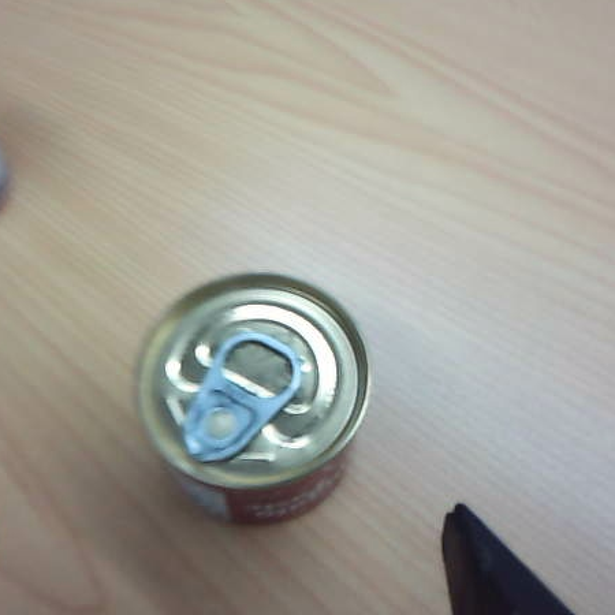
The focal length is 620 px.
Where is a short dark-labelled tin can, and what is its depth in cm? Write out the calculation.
Position in the image: (256, 368)
Endpoints: (210, 512), (288, 278)
Size in pixels = sqrt((288 - 210)^2 + (512 - 278)^2) = 247 px
Real size ≈ 6.2 cm
Depth = focal length * real size / size in pixels = 620 * 6.2 / 247 = 15.6 cm
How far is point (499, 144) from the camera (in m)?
0.24
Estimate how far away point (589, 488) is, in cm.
16.8
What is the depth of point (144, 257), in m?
0.21
